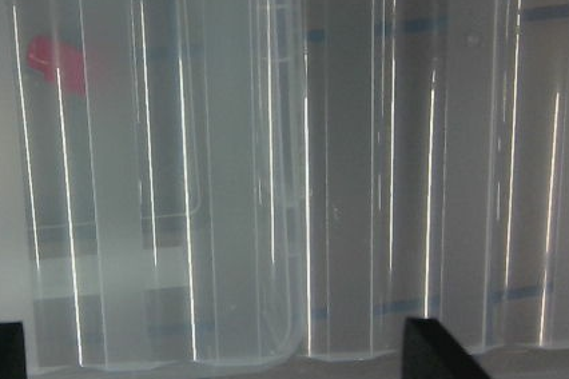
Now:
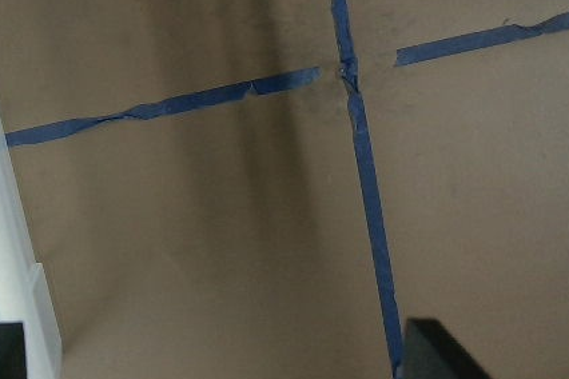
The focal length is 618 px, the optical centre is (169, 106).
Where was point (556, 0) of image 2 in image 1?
out of view
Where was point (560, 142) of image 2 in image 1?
out of view
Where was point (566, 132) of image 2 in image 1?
out of view
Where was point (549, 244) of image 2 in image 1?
out of view
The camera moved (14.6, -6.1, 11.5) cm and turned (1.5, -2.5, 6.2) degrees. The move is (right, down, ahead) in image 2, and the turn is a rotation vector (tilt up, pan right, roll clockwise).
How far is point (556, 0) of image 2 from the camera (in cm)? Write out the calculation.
Same point in image 1: out of view, so can't triangulate
Depth by eye ≈ 36.3 cm
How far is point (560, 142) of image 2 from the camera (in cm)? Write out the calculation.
Same point in image 1: out of view, so can't triangulate
Depth by eye ≈ 37.5 cm
